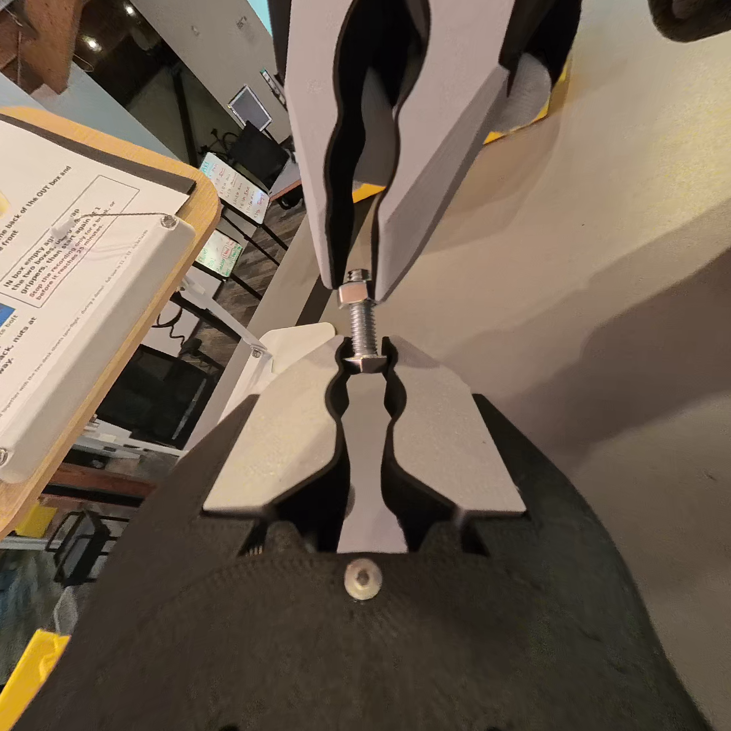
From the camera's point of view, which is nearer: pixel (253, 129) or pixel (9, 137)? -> I'd say pixel (9, 137).
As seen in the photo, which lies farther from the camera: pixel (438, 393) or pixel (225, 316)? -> Pixel (225, 316) is more distant.
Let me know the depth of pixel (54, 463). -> It's 204 mm away.
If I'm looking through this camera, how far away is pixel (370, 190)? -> Roughly 435 mm from the viewpoint.
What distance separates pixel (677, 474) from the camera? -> Close to 139 mm.
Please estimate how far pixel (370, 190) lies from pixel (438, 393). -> They're about 427 mm apart.
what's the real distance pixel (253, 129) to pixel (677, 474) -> The distance is about 3586 mm.
